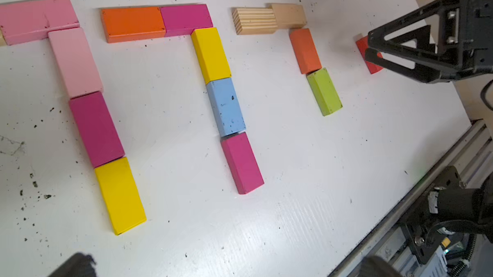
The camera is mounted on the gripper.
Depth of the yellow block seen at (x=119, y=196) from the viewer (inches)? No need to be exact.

10 in

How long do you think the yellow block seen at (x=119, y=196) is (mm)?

58 mm

